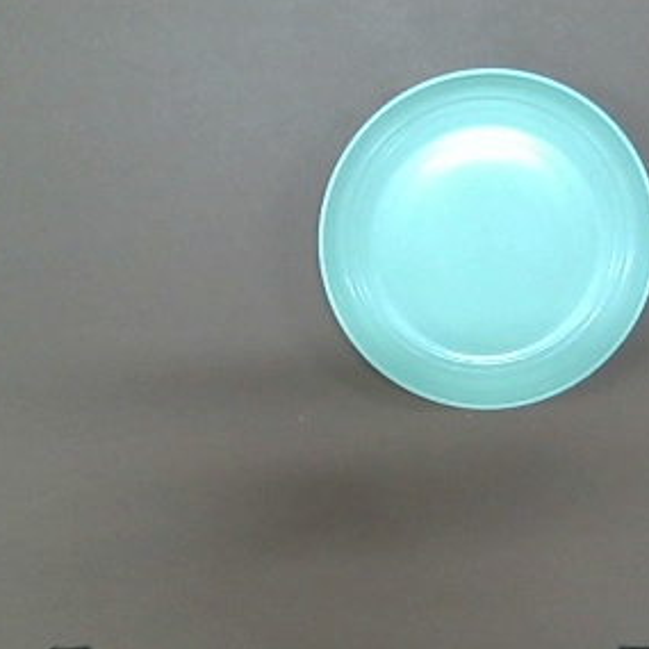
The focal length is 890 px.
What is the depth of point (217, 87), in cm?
51.8
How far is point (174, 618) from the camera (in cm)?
57.7
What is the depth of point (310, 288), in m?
0.54
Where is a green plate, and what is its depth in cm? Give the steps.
Position in the image: (490, 231)
Opposite edges: (488, 69), (488, 408)
Span in the image = 408 - 69 = 339 px
Physical span ≈ 19.8 cm
Depth = focal length * physical span / span in the image = 890 * 19.8 / 339 = 52.0 cm
